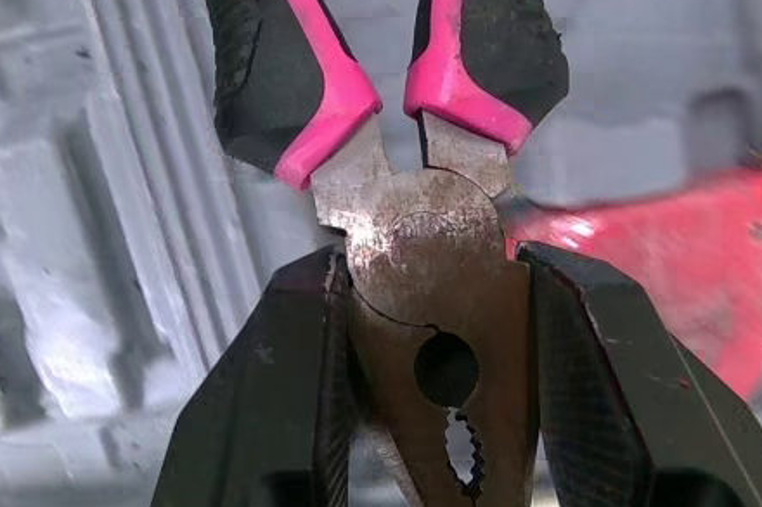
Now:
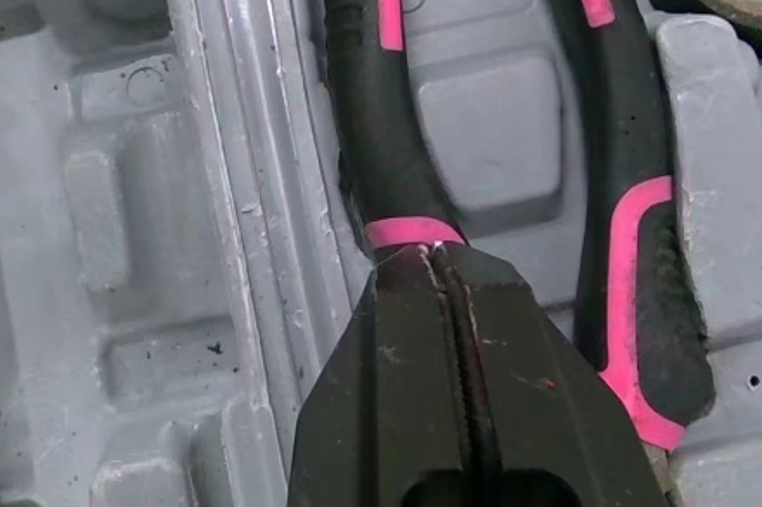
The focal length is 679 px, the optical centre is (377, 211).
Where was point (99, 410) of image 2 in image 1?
out of view
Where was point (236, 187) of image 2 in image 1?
out of view
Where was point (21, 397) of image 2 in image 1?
out of view
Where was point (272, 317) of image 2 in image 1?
[114, 21]
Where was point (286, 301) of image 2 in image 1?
[126, 7]
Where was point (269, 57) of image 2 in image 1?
out of view
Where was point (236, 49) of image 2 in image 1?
out of view
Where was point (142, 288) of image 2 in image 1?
out of view
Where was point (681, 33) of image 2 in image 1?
out of view
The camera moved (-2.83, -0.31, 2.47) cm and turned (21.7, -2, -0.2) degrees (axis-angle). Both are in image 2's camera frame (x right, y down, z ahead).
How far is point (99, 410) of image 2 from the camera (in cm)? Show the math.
Same point in image 1: out of view, so can't triangulate
Depth by eye ≈ 12.0 cm
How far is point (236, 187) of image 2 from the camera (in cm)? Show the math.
Same point in image 1: out of view, so can't triangulate
Depth by eye ≈ 11.1 cm
